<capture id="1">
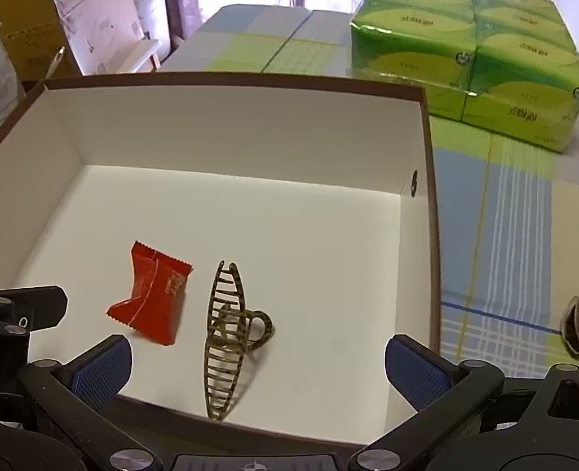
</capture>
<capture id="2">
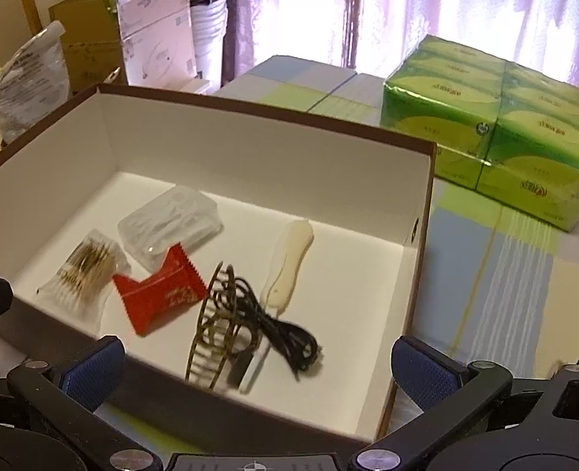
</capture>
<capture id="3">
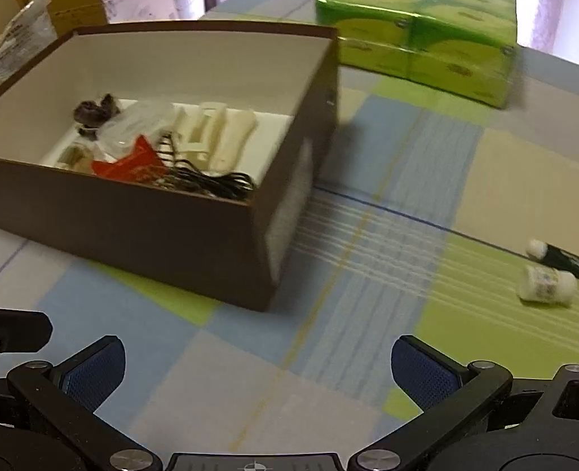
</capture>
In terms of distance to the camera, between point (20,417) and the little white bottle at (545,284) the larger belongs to the little white bottle at (545,284).
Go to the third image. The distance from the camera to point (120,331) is 31.0 cm.
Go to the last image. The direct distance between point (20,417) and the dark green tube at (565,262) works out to 39.3 cm.
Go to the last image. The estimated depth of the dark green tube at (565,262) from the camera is 31.9 cm.
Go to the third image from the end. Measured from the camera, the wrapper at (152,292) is 29.4 cm away.
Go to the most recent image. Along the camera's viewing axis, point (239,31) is 40.1 cm out.
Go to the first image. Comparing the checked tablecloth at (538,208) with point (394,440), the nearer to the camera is point (394,440).
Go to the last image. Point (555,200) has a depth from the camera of 37.7 cm.
